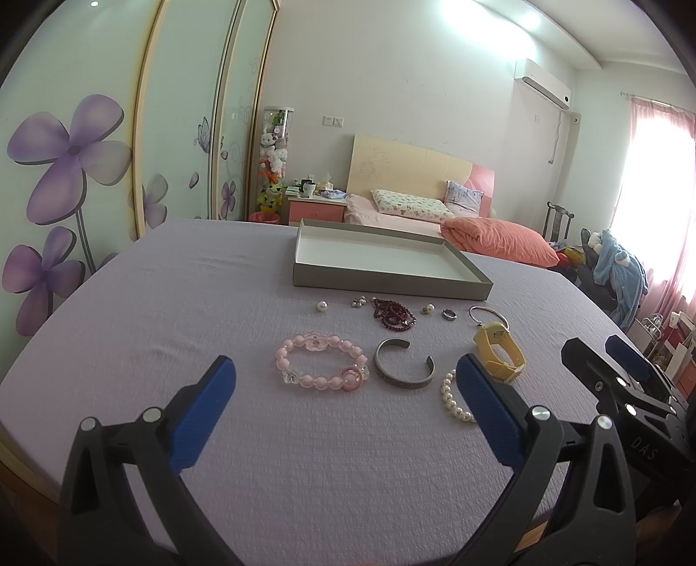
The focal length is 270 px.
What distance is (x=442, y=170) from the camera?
2236 millimetres

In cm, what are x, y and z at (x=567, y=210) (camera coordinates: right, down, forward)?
(262.9, -87.7, 227.5)

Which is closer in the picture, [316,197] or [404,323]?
[404,323]

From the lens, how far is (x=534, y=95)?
1.855m

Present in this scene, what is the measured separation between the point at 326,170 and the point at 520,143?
7.013 feet

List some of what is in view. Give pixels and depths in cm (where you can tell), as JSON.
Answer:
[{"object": "pink bead bracelet", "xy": [321, 367]}, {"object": "shallow grey tray", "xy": [387, 288], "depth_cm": 38.5}, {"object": "grey cuff", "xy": [405, 371], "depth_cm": 26.1}]

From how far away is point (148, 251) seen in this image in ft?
1.261

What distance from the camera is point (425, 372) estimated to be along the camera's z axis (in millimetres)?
262

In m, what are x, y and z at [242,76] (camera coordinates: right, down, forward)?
(-0.729, -1.456, 1.344)

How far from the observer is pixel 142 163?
0.667 metres

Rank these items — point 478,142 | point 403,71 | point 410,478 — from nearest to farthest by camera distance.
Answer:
point 410,478, point 403,71, point 478,142

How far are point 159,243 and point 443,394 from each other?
523 millimetres

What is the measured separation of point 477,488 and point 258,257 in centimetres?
42.8

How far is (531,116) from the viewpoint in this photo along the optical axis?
1996mm

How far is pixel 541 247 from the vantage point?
1345 millimetres

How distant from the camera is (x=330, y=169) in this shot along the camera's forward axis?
7.302 feet

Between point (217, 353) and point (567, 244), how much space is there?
3098mm

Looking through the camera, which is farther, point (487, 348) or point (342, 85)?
point (342, 85)
